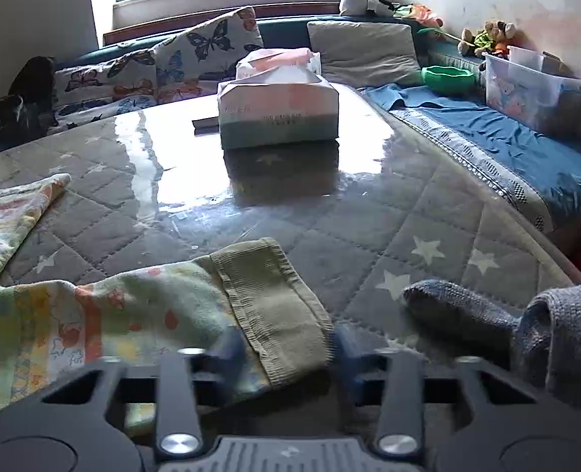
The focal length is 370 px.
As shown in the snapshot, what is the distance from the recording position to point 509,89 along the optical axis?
128.0cm

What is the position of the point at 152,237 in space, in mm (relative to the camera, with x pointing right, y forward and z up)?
(-98, 253, 0)

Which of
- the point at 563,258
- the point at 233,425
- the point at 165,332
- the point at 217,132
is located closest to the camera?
the point at 233,425

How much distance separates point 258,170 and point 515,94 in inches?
56.74

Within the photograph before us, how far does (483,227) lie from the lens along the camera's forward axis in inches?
9.30

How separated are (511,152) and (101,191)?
1183 mm

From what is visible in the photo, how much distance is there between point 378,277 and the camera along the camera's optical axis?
0.678ft

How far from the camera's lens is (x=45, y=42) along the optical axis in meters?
1.578

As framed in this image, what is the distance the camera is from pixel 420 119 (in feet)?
4.236

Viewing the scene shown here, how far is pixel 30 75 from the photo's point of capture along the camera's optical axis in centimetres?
146.1

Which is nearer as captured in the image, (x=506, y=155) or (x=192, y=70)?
(x=506, y=155)

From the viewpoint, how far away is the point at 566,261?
205mm

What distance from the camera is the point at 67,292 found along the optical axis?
0.615ft

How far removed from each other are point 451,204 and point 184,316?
20.4cm

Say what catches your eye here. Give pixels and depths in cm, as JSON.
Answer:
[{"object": "cuff", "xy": [276, 304], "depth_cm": 18.7}]

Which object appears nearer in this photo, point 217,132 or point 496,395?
point 496,395

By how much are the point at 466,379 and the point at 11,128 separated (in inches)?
68.74

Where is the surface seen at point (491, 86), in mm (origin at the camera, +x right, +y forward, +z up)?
(892, 1387, 671)
